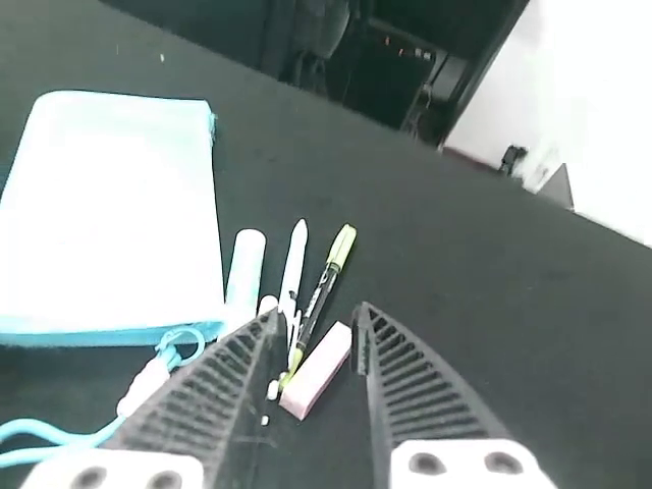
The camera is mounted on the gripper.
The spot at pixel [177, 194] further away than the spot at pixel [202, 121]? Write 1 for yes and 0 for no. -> 0
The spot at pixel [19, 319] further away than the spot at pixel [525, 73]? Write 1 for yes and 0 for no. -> 0
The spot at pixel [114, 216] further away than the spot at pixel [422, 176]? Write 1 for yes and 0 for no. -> 0
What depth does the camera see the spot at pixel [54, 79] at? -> 377 mm
